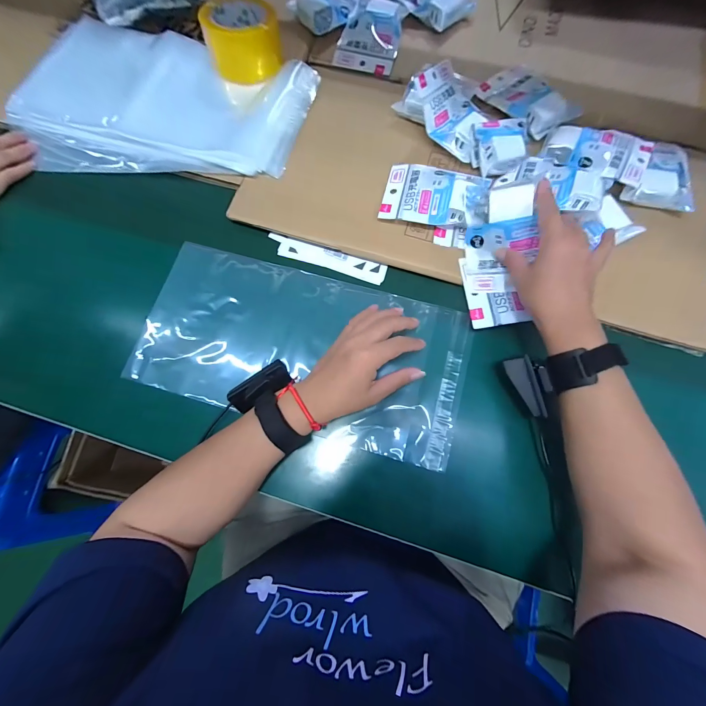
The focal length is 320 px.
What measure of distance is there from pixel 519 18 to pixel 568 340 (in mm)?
604

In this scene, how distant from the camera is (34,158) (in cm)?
47.0

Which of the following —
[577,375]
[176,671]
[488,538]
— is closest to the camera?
[176,671]

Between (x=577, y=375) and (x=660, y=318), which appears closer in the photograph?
(x=577, y=375)

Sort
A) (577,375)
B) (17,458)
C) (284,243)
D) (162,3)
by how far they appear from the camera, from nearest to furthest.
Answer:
(577,375) → (284,243) → (162,3) → (17,458)

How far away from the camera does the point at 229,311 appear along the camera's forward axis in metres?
0.417

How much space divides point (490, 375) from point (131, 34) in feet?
2.428

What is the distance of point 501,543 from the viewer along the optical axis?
13.26 inches

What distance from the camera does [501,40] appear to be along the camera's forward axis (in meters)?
0.523

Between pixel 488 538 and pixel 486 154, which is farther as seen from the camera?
pixel 486 154

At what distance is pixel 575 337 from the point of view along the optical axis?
30.0cm

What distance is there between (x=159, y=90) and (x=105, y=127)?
10.0 centimetres

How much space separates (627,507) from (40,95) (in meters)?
0.864

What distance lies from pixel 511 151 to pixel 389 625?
1.807ft

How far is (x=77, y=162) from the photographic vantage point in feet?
1.526

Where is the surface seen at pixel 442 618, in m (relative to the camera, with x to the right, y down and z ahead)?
(0.071, 0.212, 0.251)

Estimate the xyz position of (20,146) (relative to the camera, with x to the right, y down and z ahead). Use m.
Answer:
(-0.500, -0.311, 0.475)

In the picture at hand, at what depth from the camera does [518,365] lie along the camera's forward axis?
34.3 centimetres

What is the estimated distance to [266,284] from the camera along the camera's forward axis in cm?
42.2

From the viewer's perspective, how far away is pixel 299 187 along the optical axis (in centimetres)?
54.8

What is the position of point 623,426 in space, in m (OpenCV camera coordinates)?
(0.238, 0.065, 0.278)

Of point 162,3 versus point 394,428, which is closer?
point 394,428

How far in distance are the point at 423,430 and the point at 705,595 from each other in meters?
0.237
